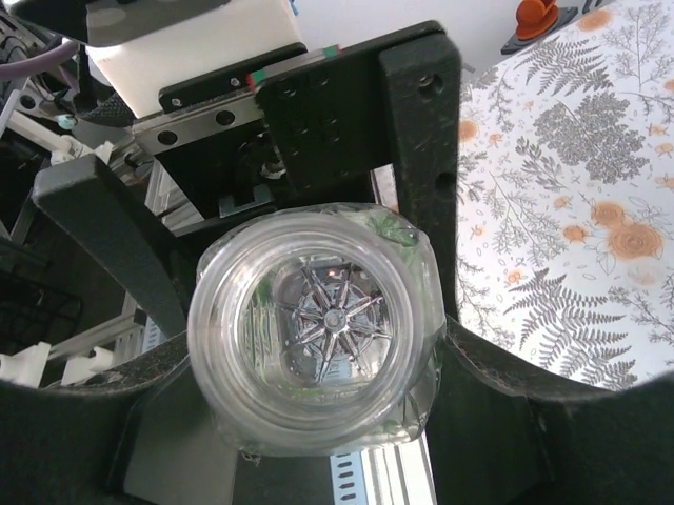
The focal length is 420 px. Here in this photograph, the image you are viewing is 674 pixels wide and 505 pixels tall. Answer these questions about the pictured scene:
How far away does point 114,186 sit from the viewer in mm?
124

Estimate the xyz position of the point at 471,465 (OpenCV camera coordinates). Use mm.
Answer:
(25, 41, 78)

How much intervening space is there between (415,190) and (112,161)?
134.3 centimetres

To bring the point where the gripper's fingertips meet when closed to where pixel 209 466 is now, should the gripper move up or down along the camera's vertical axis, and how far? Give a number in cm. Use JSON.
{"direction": "down", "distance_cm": 2.8}

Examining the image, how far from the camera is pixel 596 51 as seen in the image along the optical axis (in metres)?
0.564

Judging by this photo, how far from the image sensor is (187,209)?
0.925m

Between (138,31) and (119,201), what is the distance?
0.049m

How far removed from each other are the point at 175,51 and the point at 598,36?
657 mm

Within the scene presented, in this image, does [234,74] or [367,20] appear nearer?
[234,74]

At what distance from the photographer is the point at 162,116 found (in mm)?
134

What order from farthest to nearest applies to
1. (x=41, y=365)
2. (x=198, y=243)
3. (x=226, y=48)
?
(x=41, y=365) → (x=198, y=243) → (x=226, y=48)

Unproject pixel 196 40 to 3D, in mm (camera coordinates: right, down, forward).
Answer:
(-42, -62, 121)

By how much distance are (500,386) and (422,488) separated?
1.372ft

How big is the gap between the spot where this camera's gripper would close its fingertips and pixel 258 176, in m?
0.058

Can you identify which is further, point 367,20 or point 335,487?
point 367,20

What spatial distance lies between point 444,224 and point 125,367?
0.107 meters

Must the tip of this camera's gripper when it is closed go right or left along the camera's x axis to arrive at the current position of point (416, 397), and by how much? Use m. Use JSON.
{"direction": "right", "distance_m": 0.021}

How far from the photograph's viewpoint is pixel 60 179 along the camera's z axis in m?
0.118

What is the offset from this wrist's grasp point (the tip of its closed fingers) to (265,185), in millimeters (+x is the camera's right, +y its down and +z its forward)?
(-27, -45, 15)

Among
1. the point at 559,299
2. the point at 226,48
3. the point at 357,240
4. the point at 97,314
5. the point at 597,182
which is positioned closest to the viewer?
the point at 357,240

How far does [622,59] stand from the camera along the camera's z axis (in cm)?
53.6

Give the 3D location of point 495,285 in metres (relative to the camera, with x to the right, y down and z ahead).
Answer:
(0.182, 0.040, 0.481)

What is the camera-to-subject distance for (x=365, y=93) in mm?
129

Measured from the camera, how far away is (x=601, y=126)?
0.506 meters

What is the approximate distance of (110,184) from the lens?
122 mm

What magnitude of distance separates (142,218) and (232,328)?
2.25 inches
